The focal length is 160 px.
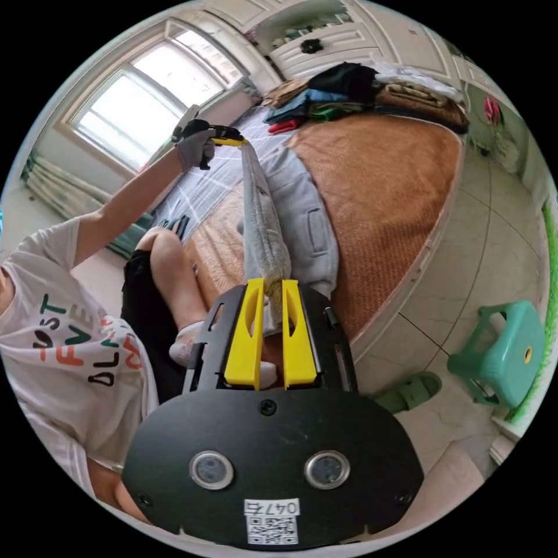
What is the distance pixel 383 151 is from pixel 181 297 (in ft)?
2.144

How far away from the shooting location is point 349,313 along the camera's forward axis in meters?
0.222

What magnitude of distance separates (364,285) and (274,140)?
2.654 feet

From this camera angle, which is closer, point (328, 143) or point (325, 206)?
point (325, 206)

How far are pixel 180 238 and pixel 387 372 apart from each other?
1.060 m

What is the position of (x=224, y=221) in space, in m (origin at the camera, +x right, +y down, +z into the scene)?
(-0.178, -0.200, 0.500)

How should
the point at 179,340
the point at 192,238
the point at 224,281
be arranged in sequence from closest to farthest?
1. the point at 179,340
2. the point at 224,281
3. the point at 192,238

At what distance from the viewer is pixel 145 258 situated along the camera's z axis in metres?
0.372

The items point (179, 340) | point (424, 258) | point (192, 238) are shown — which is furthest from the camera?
point (192, 238)

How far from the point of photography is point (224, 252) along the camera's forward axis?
0.429m

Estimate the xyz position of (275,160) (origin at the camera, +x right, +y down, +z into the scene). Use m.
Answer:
(-0.010, -0.433, 0.488)

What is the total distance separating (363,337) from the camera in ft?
0.678

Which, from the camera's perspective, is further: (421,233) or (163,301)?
(163,301)

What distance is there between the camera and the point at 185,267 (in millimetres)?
436

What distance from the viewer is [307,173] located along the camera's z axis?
1.235ft

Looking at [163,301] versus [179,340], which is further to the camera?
[163,301]

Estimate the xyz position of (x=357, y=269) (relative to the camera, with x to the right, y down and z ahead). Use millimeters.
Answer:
(123, -19, 237)

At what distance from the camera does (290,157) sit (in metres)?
0.458

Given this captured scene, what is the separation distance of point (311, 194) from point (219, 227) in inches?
12.53

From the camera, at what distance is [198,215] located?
65.6cm

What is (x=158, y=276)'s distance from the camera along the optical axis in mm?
371

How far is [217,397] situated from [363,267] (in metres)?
0.252
